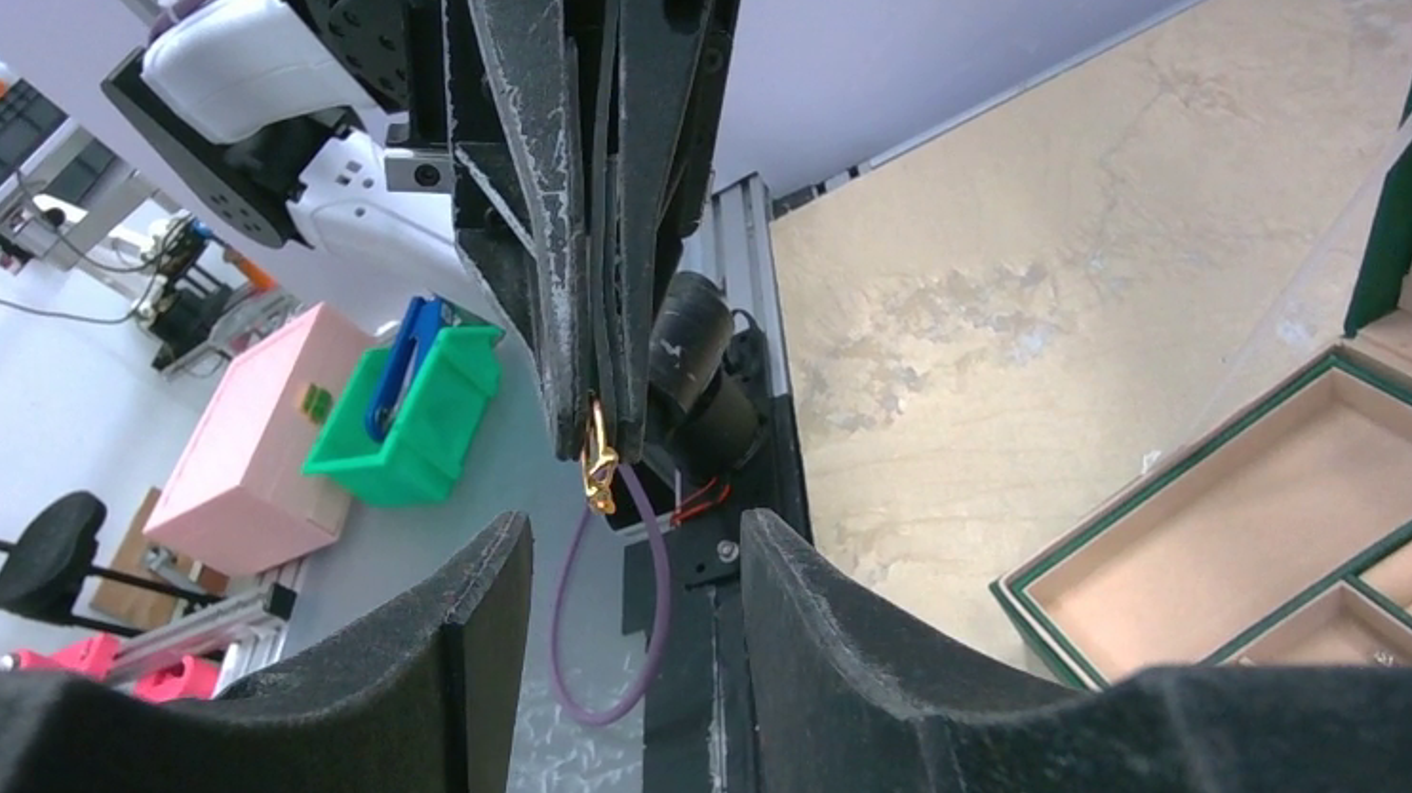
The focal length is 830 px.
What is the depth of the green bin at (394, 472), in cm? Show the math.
Actual span: about 17.5 cm
Edge pixels: (365, 502), (453, 327)
Span in pixels = sqrt((453 - 365)^2 + (502 - 327)^2) = 196 px
Distance = focal length * actual span / span in pixels = 830 * 17.5 / 196 = 74.1 cm
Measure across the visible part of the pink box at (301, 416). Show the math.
Actual span: about 27.5 cm
Edge pixels: (220, 570), (350, 324)
Span in pixels = sqrt((350 - 220)^2 + (570 - 324)^2) = 278 px
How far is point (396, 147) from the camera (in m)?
0.193
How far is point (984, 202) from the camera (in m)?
0.561
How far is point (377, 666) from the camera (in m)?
0.076
